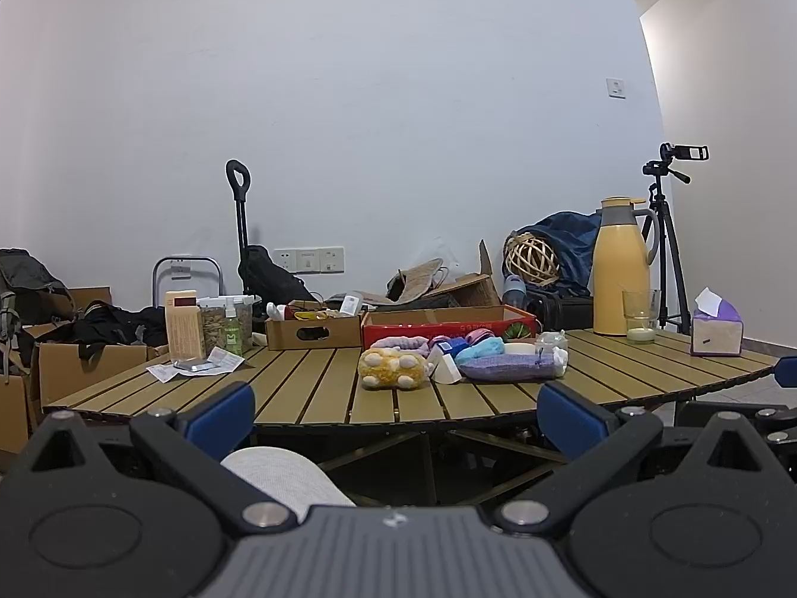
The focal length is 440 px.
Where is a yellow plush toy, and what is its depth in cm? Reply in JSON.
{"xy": [384, 369], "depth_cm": 61.3}
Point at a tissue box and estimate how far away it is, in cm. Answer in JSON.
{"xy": [717, 337], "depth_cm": 59.7}
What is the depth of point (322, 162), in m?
1.54
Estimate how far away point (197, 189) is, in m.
1.52
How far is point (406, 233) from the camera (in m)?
1.55
